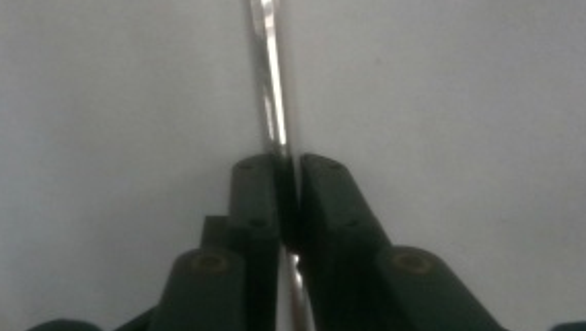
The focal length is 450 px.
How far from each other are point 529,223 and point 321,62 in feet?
0.22

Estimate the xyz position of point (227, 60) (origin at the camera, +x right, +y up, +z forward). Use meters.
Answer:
(-0.015, 0.024, 0.103)

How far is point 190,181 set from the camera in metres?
0.11

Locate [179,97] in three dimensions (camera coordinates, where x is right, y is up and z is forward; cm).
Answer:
(-2.7, 1.6, 10.3)

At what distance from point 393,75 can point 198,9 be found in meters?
0.05

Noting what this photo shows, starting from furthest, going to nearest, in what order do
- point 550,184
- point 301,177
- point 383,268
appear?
point 550,184 → point 301,177 → point 383,268

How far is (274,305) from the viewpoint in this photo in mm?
73

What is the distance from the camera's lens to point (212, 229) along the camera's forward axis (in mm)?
76

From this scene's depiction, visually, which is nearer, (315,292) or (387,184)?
(315,292)

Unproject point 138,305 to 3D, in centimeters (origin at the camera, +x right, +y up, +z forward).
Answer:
(-4.0, -3.6, 11.2)

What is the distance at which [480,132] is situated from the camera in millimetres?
114

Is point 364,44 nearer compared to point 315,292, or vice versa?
point 315,292

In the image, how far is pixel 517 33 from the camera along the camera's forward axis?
4.33 inches

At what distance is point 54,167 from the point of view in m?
0.10

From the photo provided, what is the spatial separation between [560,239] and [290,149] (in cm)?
7.4

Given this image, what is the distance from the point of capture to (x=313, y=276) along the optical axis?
0.08 m

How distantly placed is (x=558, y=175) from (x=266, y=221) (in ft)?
0.27

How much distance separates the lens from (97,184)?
0.10 meters

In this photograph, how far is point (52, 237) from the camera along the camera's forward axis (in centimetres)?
10.5

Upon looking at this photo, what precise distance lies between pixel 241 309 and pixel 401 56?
7.3 cm

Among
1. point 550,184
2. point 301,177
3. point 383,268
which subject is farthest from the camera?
point 550,184

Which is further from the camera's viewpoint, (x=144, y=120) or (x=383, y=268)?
(x=144, y=120)

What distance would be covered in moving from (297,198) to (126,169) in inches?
1.68
